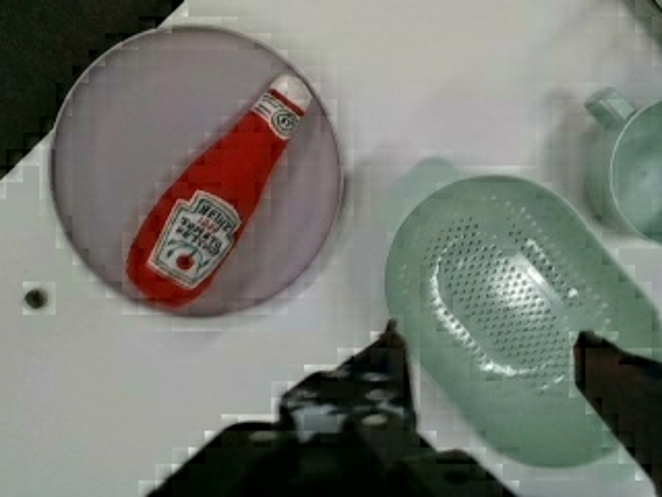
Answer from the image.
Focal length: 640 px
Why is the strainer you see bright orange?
The strainer isn't orange; it's pale green.
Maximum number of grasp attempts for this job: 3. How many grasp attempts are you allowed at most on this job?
I'm allowed at most 3 grasp attempts.
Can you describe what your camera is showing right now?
A white surface holds a round plate with a red ketchup bottle on it, a pale green strainer and part of a green cup, with dark gripper parts at the bottom.
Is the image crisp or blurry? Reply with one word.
Blurry
the strainer at column 518, row 311 vs the spot at pixel column 352, row 435, which is further away
The strainer at column 518, row 311.
